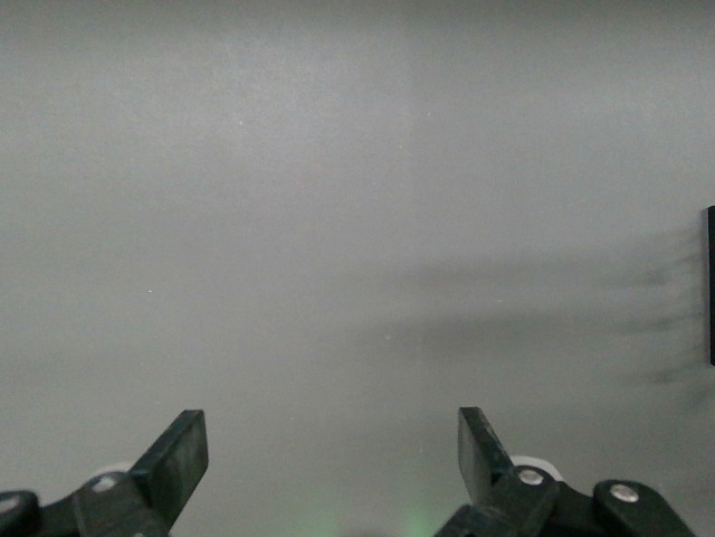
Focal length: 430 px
Please report the distance between the lens and the spot at pixel x=342, y=281. Answer in inches.
22.4 inches
Say the depth of the spot at pixel x=92, y=178. Answer in inches.
21.3 inches
is the spot at pixel x=326, y=304 closer than 10 inches to the camera
(Y/N)
N
